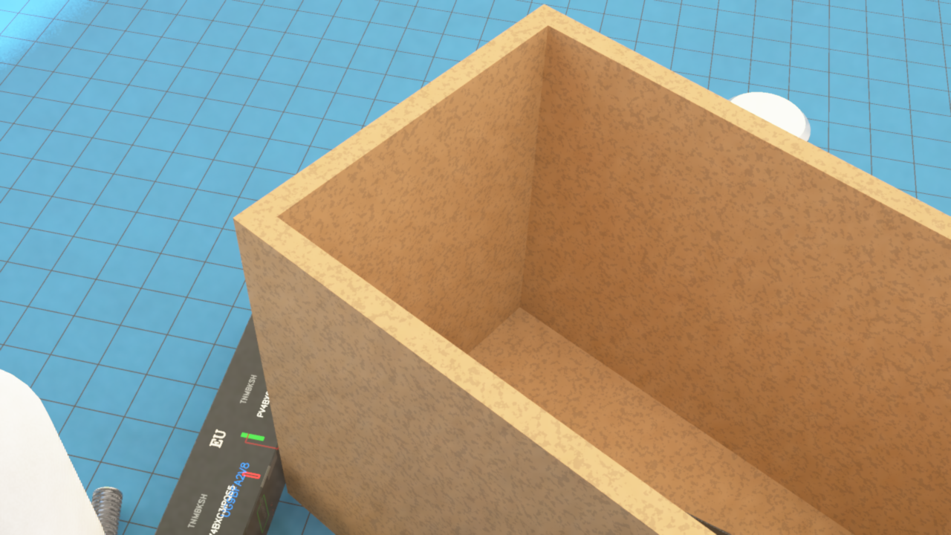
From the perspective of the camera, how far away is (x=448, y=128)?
499 mm

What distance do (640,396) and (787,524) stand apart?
11.0cm

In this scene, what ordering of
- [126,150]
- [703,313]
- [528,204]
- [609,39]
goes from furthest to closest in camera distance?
[126,150], [528,204], [703,313], [609,39]

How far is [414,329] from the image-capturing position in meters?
0.396

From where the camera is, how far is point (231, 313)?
0.677 m

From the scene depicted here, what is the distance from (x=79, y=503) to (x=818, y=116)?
25.01 inches

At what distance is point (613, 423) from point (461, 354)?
0.261 metres

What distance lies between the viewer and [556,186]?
23.17 inches

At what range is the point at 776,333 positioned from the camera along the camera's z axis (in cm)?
53.6

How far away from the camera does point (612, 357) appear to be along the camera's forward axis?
0.646 metres

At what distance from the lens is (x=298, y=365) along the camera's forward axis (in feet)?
1.554

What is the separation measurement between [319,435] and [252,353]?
4.66 inches

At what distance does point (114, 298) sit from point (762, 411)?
0.402m

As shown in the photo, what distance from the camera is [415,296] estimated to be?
56.3 cm

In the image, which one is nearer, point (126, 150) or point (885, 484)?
point (885, 484)

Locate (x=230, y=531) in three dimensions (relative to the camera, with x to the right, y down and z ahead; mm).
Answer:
(-122, 132, 535)

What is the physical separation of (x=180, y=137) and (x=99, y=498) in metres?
0.305

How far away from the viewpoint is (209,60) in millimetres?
842

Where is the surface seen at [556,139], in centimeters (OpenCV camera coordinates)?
(4.3, -6.8, 56.5)

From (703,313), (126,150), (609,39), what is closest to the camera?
(609,39)

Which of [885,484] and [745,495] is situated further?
[745,495]

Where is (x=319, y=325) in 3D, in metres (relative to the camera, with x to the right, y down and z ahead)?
(-0.063, 0.024, 0.433)

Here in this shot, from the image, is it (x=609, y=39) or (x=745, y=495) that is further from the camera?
(x=745, y=495)
